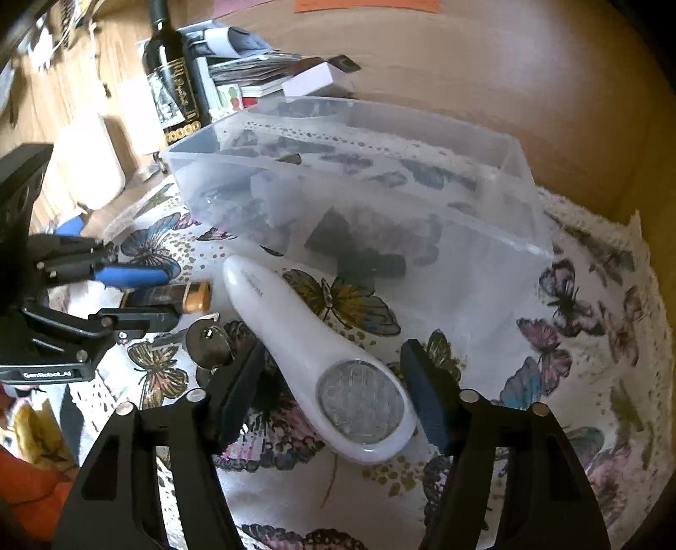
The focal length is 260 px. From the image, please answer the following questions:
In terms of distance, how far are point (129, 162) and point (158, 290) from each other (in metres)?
0.38

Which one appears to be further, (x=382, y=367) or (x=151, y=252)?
(x=151, y=252)

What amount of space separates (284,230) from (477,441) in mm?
145

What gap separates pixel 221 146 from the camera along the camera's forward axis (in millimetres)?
206

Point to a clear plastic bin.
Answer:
[528, 212]

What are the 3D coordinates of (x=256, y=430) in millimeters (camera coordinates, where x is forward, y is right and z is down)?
(108, -36, 72)

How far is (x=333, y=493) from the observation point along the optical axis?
0.287 feet

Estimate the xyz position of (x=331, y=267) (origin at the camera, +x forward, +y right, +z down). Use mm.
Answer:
(163, 0, -8)

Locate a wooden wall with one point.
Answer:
(507,64)

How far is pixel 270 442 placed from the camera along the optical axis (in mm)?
104

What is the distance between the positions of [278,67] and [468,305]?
1.122 feet

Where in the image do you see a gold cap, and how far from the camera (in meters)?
[197, 297], 0.148 meters

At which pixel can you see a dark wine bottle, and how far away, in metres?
[173, 85], 0.208 metres

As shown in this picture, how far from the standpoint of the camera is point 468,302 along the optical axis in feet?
0.40

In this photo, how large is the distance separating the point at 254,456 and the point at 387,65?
0.42 metres

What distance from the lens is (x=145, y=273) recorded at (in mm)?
149

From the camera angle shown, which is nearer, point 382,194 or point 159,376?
point 382,194

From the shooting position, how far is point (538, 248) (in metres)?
0.08

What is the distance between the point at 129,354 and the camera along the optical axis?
130 mm

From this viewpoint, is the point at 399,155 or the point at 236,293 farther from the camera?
the point at 399,155

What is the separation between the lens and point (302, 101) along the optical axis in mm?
232
